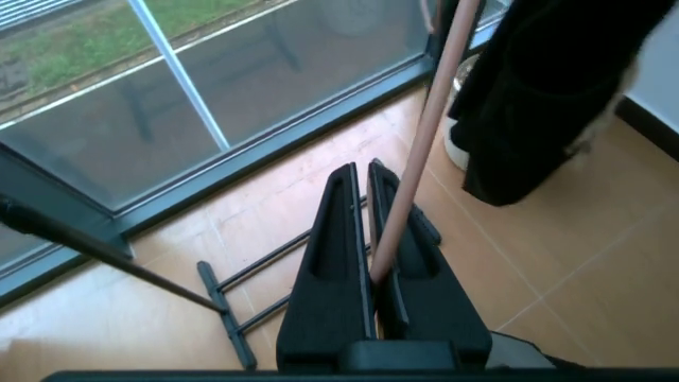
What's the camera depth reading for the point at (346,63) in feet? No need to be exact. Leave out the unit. 5
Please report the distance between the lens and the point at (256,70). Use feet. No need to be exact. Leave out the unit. 4
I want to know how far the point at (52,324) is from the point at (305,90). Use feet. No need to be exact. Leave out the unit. 4
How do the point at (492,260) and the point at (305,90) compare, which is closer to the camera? point at (492,260)
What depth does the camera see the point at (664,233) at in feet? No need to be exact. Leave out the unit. 4
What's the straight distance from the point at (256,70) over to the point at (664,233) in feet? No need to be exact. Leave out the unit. 5
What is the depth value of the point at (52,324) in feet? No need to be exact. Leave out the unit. 4
